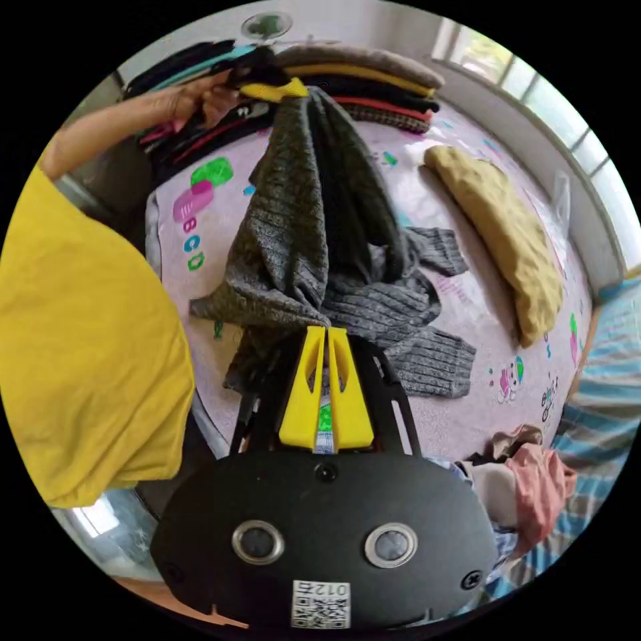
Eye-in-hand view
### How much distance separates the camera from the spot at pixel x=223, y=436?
30.2 centimetres

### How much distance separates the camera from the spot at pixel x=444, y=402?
32.2 centimetres

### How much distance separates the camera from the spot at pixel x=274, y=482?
4.0 centimetres

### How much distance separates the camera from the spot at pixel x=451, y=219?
39.1 centimetres

